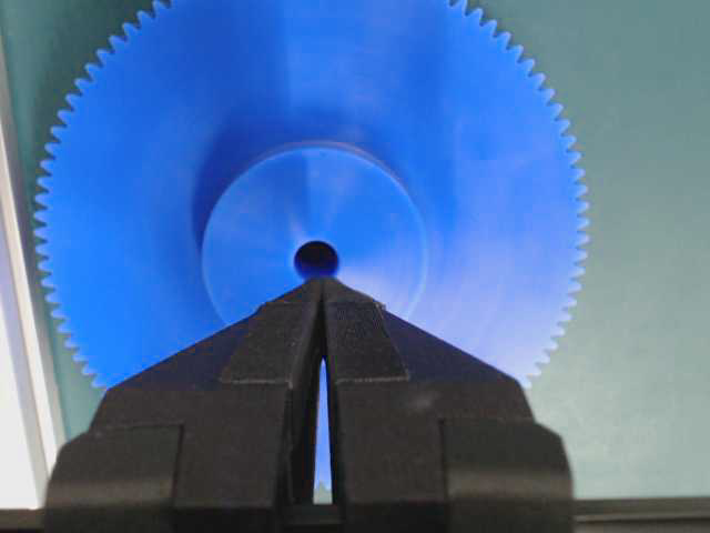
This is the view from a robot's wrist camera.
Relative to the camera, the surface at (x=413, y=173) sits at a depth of 0.209 m.
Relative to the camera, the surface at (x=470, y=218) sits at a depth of 0.213 m.
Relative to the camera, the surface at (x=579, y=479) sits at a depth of 0.250 m.
